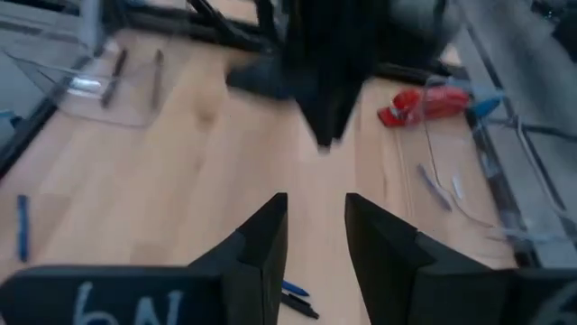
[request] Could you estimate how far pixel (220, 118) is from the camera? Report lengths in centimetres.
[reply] I'd estimate 48.4 cm.
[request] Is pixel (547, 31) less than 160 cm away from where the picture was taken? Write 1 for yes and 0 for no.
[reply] 0
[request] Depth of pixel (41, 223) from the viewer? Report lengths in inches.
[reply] Looks like 13.7 in.
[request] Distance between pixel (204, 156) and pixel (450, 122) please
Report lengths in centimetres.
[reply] Estimated: 46.9 cm.
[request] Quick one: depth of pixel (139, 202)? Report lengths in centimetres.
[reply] It's about 38.3 cm away.
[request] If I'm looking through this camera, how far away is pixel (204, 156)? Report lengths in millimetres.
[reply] Its depth is about 438 mm.
